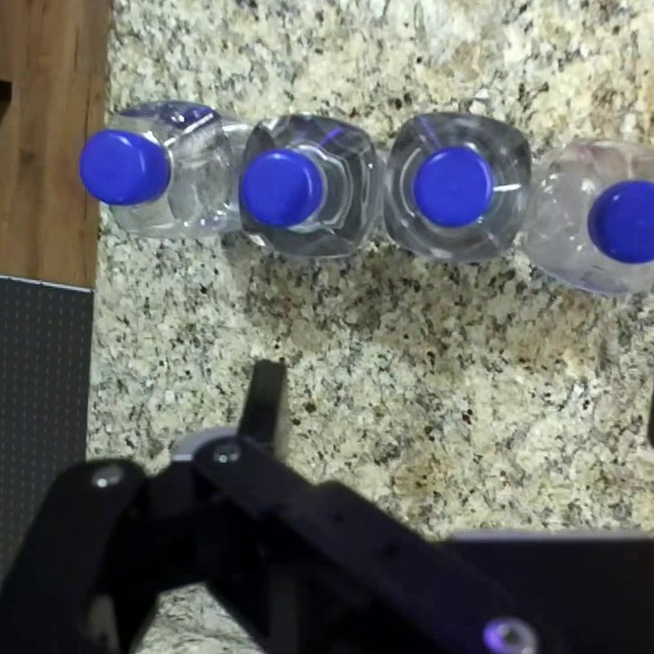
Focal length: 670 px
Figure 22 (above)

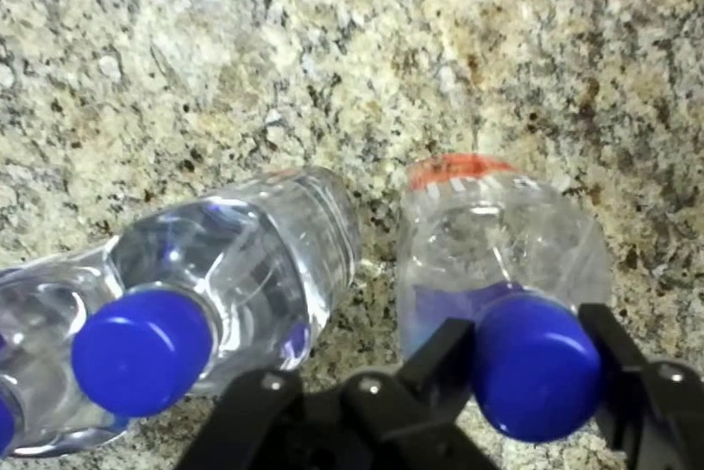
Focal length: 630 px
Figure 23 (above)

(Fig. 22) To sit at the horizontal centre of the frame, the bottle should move left.
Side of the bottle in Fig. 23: right.
